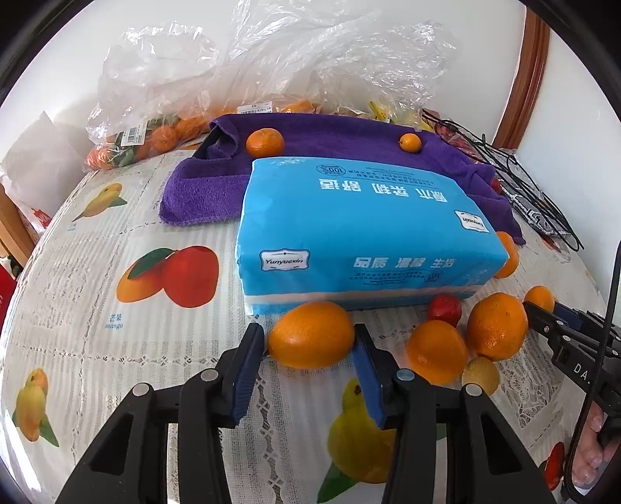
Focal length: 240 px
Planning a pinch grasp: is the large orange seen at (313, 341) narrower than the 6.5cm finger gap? yes
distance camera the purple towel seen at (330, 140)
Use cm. approx. 30cm
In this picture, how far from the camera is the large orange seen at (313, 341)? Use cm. approx. 10cm
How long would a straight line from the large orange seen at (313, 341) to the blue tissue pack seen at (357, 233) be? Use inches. approx. 2in
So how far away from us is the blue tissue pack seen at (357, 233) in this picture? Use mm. approx. 98mm
